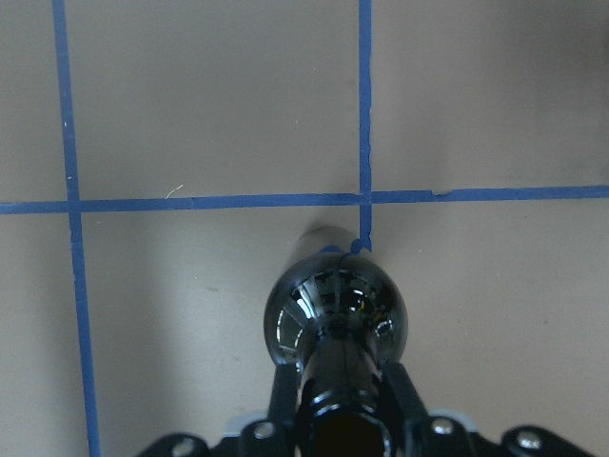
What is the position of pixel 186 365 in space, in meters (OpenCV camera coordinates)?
(-0.108, 0.121, 0.382)

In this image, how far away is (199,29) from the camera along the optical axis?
0.35 m

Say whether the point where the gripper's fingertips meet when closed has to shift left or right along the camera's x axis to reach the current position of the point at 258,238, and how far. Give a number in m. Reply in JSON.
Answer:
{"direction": "left", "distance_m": 0.054}

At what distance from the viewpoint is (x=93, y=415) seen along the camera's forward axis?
0.39 meters

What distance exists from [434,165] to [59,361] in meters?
0.36

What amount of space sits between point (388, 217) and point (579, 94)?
0.18 metres

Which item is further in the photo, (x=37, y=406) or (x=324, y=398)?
(x=37, y=406)

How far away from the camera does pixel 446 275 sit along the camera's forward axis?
370 millimetres

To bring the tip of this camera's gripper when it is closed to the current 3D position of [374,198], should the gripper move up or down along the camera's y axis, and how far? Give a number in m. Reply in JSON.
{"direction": "up", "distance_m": 0.083}

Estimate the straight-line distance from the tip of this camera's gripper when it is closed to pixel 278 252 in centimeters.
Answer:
21.6

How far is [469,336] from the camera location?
1.233ft

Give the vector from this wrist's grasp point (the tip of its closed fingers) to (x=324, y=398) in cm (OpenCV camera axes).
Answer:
(-0.6, -0.9, -3.0)

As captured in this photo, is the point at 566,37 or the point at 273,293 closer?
the point at 273,293

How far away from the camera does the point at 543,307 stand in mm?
372

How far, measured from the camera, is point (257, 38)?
34.9 centimetres

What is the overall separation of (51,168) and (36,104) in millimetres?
53

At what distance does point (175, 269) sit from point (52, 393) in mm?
159

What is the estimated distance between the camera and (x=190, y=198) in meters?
0.36

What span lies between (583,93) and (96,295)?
1.429ft

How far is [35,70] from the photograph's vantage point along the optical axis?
35.4 cm

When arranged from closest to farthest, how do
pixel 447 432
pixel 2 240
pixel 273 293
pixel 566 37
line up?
pixel 447 432
pixel 273 293
pixel 566 37
pixel 2 240

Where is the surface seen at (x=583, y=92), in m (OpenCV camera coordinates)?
(0.220, -0.107, 0.351)

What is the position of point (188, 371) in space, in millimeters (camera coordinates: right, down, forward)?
(-105, 127, 382)

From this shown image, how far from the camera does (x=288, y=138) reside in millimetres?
358

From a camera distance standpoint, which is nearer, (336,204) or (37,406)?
(336,204)

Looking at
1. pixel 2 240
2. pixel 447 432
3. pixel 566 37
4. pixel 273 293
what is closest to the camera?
pixel 447 432

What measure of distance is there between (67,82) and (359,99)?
23.7cm
